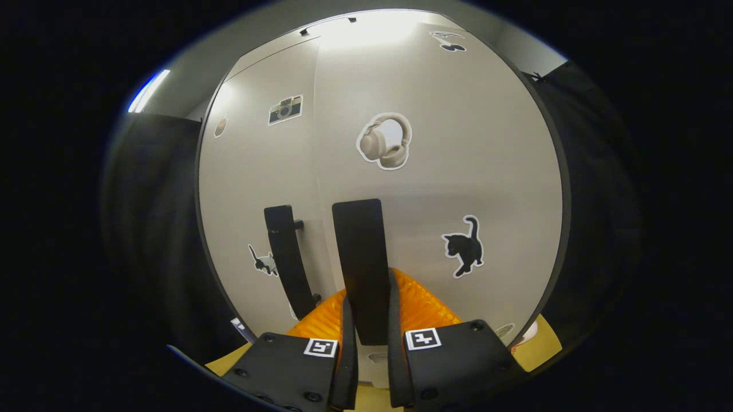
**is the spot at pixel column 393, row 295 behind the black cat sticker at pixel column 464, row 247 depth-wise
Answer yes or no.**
No

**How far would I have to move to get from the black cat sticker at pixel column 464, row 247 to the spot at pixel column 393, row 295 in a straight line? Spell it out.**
Seventy-three millimetres

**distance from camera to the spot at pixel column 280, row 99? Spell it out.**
One hundred fifty millimetres

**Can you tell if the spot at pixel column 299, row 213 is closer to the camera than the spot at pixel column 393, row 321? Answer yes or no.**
No

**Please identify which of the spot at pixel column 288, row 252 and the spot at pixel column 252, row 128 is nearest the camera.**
The spot at pixel column 288, row 252

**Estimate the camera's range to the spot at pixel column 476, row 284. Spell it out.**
One hundred thirty-two millimetres

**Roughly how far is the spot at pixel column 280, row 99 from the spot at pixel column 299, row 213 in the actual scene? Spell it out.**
One hundred forty-four millimetres

